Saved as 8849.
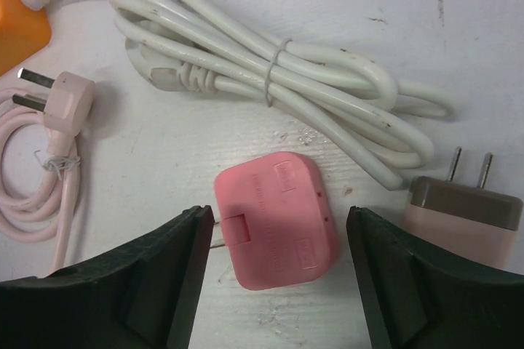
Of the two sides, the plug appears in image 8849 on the right.
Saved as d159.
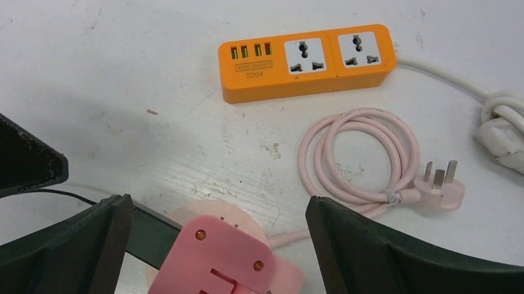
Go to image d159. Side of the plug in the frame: left.
